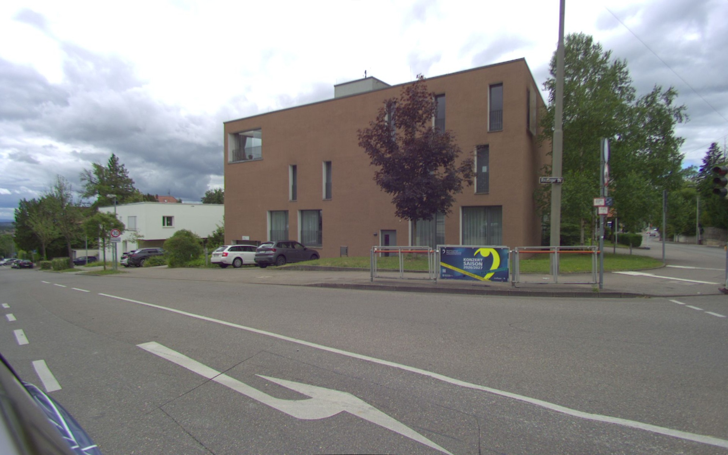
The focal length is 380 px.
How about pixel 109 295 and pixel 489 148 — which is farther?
pixel 489 148

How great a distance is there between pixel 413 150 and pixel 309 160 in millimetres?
12416

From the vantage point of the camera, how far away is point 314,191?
26371 millimetres

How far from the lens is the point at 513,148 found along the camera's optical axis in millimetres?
19396

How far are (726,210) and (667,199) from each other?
1896 inches

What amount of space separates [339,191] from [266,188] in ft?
22.4

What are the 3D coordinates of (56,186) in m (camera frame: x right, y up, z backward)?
(-28.19, 3.63, -35.31)

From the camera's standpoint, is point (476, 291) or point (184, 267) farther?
point (184, 267)

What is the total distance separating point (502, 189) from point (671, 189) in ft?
27.9

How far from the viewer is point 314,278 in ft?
47.3

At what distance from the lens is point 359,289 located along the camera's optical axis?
11360 mm

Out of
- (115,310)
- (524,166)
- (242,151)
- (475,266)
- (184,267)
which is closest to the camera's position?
(115,310)

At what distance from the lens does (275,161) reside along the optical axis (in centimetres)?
2828

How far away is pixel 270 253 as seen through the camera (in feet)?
68.5

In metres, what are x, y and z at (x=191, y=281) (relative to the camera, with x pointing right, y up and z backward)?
(-7.73, -2.49, -17.52)

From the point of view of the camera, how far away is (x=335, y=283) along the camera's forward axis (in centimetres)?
1208

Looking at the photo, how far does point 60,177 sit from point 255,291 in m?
34.8

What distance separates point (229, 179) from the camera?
3118 cm

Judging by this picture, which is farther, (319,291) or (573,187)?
(573,187)

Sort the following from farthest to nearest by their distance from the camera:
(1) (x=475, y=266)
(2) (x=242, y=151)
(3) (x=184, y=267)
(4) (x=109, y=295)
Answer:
1. (2) (x=242, y=151)
2. (3) (x=184, y=267)
3. (4) (x=109, y=295)
4. (1) (x=475, y=266)

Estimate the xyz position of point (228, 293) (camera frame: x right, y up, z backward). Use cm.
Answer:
(-397, -200, -1157)

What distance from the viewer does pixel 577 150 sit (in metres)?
19.3

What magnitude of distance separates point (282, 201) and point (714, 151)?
318 feet
